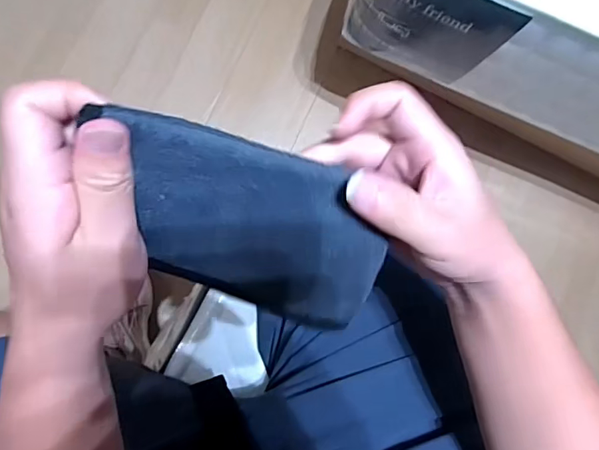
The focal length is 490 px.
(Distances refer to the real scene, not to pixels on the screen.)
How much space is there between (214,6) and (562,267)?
0.941m

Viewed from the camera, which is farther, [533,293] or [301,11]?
[301,11]

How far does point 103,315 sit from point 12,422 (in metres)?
0.073

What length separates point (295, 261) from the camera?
0.826 ft

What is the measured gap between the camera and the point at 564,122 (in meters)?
0.758

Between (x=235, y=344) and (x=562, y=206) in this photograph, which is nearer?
(x=235, y=344)

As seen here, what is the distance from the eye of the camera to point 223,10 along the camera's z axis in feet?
3.441

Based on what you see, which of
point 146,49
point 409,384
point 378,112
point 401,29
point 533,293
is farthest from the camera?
point 146,49

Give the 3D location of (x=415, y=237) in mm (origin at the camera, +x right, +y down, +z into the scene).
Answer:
(57, 6, 241)

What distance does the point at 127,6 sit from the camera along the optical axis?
40.55 inches

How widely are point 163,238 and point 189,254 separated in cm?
1.6

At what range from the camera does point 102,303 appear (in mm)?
220

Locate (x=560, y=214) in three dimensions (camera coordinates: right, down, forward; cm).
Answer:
(57.6, -2.4, 109.1)

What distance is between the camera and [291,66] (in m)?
1.048

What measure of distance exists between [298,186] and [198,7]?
0.947 m

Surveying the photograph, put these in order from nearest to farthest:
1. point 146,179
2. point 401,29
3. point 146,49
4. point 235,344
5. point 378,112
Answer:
point 146,179, point 378,112, point 235,344, point 401,29, point 146,49

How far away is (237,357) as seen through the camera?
20.32 inches

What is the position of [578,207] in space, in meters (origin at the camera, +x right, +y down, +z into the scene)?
(0.616, -0.039, 1.090)

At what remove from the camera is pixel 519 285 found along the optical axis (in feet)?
0.914

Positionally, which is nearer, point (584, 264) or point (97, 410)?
point (97, 410)

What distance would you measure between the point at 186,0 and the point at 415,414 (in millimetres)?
955

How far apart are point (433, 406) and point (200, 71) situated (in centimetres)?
83.6

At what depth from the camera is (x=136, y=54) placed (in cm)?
102.4
